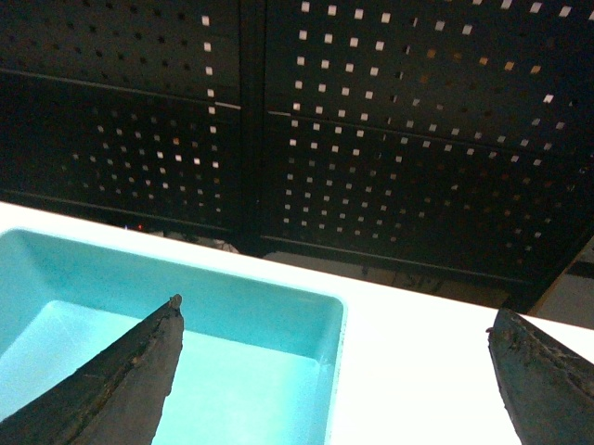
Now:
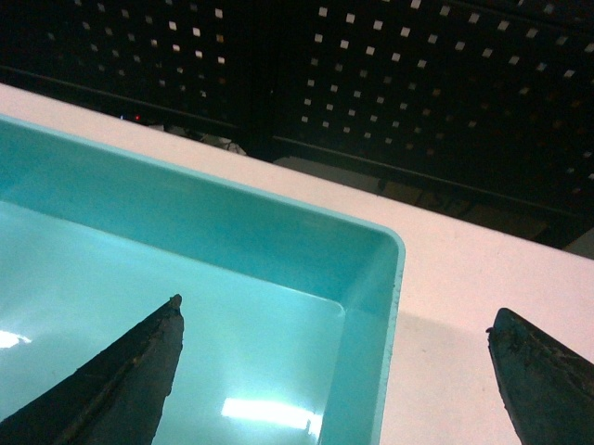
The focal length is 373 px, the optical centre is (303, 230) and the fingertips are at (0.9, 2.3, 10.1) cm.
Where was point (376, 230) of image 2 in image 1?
[327, 297]
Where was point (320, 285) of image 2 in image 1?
[297, 345]
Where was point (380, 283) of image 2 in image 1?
[335, 335]
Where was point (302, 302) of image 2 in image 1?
[286, 361]
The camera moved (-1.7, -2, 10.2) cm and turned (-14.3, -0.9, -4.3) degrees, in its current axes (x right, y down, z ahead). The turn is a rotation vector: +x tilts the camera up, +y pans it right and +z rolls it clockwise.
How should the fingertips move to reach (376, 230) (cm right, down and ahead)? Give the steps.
Same point in image 1: (327, 297)
Lens distortion: small
Corrected for the turn = (327, 297) rotated by (14.3, 0.9, 4.3) degrees = (331, 205)
Disparity in x = 331 − 376 = -45 px
Pixels from centre = 331 − 303 = 28 px
Depth = (focal length × move right − pixels from centre × move ahead) ÷ disparity = (373 × (-1.7) − 28 × 10.2) ÷ (-45) = (-634.1 − 285.6) ÷ (-45) = -919.7 ÷ (-45) = 20.4 cm
Right of the camera = (x − centre x) × depth ÷ focal length = (376 − 303) × 20.4 ÷ 373 = 4.0 cm
Down from the camera = (y − centre y) × depth ÷ focal length = (230 − 230) × 20.4 ÷ 373 = 0.0 cm
Offset = (right, down, depth) − fingertips = (4.0, 0.0, 20.4) − (0.9, 2.3, 10.1) = (3.1, -2.3, 10.3) cm
Would the fingertips close on that exact spot? no
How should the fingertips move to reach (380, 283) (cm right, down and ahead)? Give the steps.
Same point in image 1: (335, 335)
Lens distortion: small
Corrected for the turn = (335, 335) rotated by (14.3, 0.9, 4.3) degrees = (335, 242)
Disparity in x = 335 − 380 = -45 px
Pixels from centre = 335 − 303 = 32 px
Depth = (focal length × move right − pixels from centre × move ahead) ÷ disparity = (373 × (-1.7) − 32 × 10.2) ÷ (-45) = (-634.1 − 326.4) ÷ (-45) = -960.5 ÷ (-45) = 21.3 cm
Right of the camera = (x − centre x) × depth ÷ focal length = (380 − 303) × 21.3 ÷ 373 = 4.4 cm
Down from the camera = (y − centre y) × depth ÷ focal length = (283 − 230) × 21.3 ÷ 373 = 3.0 cm
Offset = (right, down, depth) − fingertips = (4.4, 3.0, 21.3) − (0.9, 2.3, 10.1) = (3.5, 0.7, 11.2) cm
Would the fingertips close on that exact spot? no
